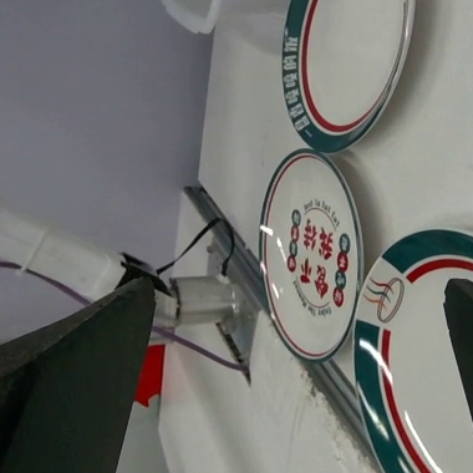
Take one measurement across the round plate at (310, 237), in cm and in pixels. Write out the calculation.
Physical size ≈ 19.1 cm
Edge pixels: (310, 151), (310, 360)
Size in the image = 360 - 151 = 209 px
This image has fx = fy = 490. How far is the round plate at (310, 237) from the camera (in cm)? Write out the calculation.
Distance = focal length * physical size / size in the image = 490 * 19.1 / 209 = 44.8 cm
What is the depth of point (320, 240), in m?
0.462
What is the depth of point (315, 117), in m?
0.453
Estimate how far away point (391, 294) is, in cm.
35.5
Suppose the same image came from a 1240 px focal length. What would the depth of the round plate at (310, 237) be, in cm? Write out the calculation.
Distance = focal length * physical size / size in the image = 1240 * 19.1 / 209 = 113.3 cm
